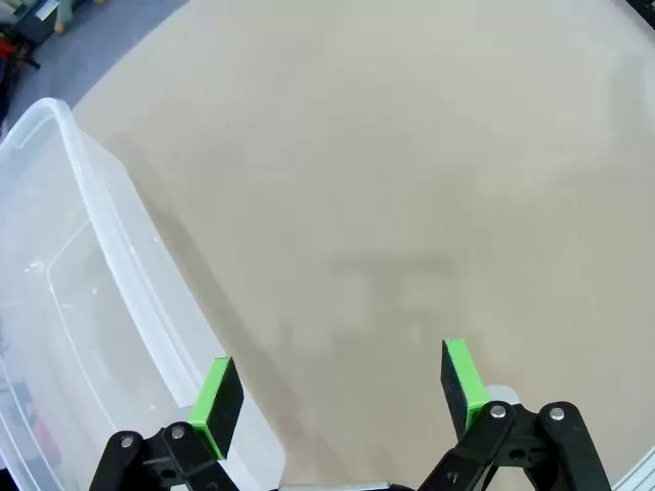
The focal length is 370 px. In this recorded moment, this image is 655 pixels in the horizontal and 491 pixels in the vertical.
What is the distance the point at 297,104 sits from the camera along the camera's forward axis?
0.897 feet

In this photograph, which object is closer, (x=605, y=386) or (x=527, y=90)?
(x=605, y=386)

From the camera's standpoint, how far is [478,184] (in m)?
0.244

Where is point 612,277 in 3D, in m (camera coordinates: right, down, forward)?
(0.212, 0.020, 0.218)

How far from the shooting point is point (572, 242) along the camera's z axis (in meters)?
0.227

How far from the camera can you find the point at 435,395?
0.762ft

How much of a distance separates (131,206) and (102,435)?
0.215 m

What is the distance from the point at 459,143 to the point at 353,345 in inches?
6.35

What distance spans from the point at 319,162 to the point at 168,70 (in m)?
0.184

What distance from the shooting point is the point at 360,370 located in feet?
0.796

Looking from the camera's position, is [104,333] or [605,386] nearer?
[605,386]

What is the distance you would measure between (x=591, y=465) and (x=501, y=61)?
0.289 meters

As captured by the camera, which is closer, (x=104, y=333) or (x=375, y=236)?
(x=375, y=236)

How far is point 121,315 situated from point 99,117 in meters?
0.201

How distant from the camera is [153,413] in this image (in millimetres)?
263

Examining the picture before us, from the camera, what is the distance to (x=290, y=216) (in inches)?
10.37

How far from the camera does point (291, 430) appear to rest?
24.5cm

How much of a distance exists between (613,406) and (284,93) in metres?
0.361

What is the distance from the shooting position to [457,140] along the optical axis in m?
0.250

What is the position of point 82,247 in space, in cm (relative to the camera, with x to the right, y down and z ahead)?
(-22.8, -0.4, 29.2)

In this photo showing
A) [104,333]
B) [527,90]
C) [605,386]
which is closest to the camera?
[605,386]

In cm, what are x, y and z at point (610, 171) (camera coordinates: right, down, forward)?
(22.2, -6.3, 22.6)

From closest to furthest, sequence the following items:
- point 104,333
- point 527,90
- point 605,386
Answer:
1. point 605,386
2. point 527,90
3. point 104,333
